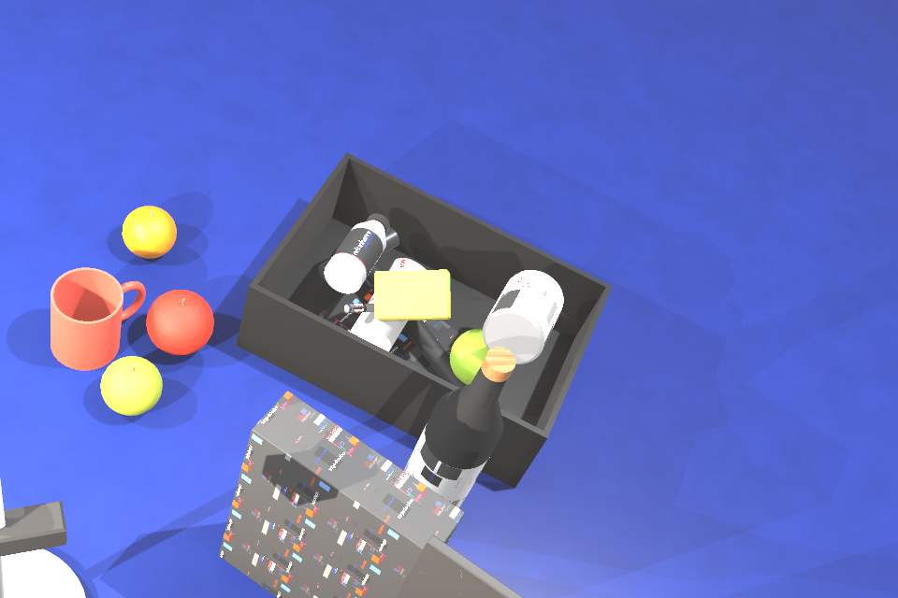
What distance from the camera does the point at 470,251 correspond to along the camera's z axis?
1529 millimetres

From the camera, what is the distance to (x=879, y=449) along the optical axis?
1599mm

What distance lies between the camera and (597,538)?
1396 millimetres

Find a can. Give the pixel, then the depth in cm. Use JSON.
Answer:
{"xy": [524, 315], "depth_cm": 133.3}

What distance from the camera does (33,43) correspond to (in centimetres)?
163.6

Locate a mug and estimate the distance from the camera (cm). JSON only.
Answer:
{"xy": [89, 305], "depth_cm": 137.2}

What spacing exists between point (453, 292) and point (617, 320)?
23.6 centimetres

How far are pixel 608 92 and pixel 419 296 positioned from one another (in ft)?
2.292

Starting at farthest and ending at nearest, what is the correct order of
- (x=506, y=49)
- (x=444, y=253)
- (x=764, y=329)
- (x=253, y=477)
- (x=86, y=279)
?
(x=506, y=49)
(x=764, y=329)
(x=444, y=253)
(x=86, y=279)
(x=253, y=477)

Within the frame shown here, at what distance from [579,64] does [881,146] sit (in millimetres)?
551

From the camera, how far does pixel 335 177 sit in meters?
1.470

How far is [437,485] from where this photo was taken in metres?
1.257

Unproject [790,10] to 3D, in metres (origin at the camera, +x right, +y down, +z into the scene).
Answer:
(0.642, -0.542, 2.199)

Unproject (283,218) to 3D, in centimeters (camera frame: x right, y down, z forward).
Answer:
(-22.1, -10.8, 156.6)

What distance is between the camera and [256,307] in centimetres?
135.6

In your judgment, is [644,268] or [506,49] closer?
[644,268]

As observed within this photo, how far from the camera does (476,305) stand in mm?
1560

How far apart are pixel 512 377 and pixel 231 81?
60.5cm

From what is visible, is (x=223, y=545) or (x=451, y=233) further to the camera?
(x=451, y=233)
